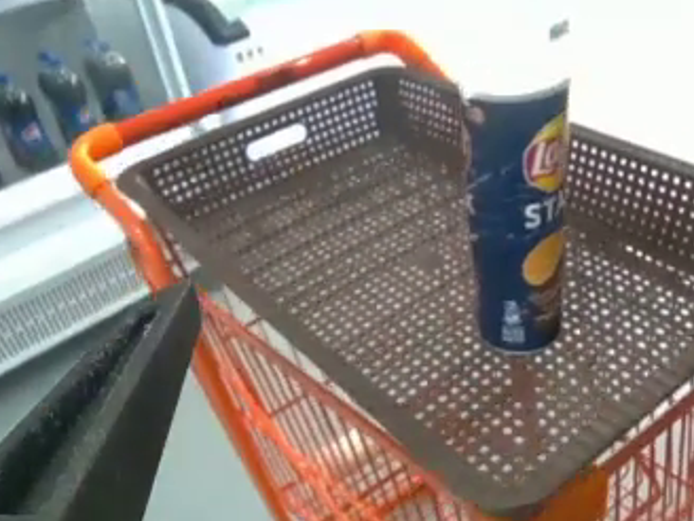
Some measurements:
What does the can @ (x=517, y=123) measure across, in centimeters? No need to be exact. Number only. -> 6
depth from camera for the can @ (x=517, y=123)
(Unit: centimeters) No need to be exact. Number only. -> 40
